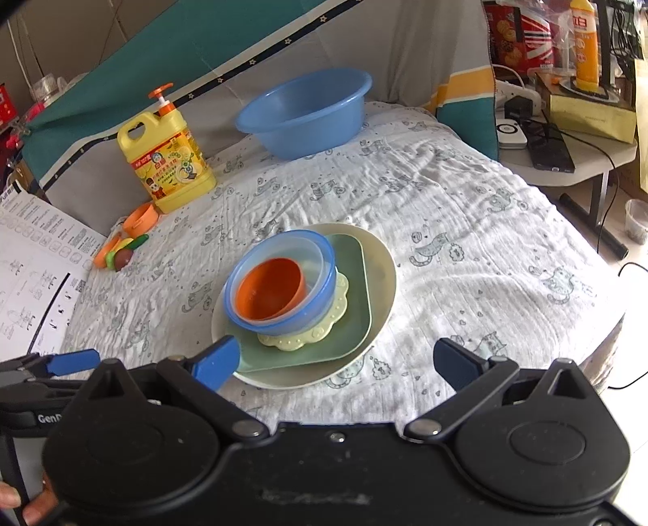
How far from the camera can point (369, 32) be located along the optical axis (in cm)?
50.4

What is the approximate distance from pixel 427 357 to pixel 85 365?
30.6 centimetres

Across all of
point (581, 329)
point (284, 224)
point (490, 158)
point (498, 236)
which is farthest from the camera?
point (490, 158)

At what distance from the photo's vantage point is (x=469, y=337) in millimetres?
212

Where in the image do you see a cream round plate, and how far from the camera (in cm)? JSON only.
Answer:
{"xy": [385, 275], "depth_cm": 25.8}

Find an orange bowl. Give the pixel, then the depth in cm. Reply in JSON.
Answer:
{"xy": [269, 287], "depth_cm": 26.7}

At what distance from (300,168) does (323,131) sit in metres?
0.078

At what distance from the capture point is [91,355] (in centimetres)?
20.9

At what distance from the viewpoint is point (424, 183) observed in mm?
366

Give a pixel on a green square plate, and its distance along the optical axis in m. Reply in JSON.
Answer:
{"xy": [352, 324], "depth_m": 0.241}

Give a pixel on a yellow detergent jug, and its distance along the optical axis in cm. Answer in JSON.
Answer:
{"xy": [166, 162], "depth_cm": 51.4}

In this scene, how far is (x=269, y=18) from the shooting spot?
45.5 cm

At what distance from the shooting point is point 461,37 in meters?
0.402

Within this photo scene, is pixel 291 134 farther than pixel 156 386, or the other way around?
pixel 291 134

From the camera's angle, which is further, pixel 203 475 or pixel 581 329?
pixel 581 329

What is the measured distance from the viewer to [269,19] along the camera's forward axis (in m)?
0.457

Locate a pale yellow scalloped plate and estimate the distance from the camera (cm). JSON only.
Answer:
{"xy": [324, 328], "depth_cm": 24.8}

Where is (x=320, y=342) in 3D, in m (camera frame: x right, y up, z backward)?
(-0.012, -0.062, -0.244)

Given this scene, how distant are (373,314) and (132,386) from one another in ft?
0.633

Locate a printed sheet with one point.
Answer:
[33, 275]

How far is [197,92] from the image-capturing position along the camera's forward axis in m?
0.591

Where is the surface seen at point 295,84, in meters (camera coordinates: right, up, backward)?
(-0.089, 0.416, -0.587)

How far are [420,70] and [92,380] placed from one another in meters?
0.730
